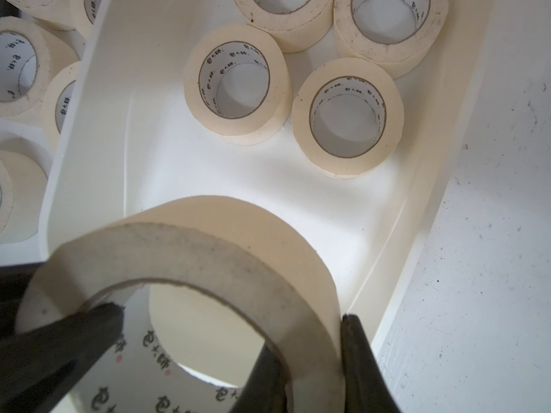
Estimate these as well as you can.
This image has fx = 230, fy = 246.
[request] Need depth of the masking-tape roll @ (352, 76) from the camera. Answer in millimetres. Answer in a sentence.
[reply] The masking-tape roll @ (352, 76) has a depth from the camera of 246 mm.
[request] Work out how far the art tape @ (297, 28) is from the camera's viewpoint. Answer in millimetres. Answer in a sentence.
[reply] Seen from the camera, the art tape @ (297, 28) lies at a depth of 249 mm.
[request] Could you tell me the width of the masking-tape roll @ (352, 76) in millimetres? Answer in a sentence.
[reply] The real width of the masking-tape roll @ (352, 76) is roughly 116 mm.
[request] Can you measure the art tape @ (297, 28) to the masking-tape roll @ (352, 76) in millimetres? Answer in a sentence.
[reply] distance from the art tape @ (297, 28) to the masking-tape roll @ (352, 76) is roughly 78 mm
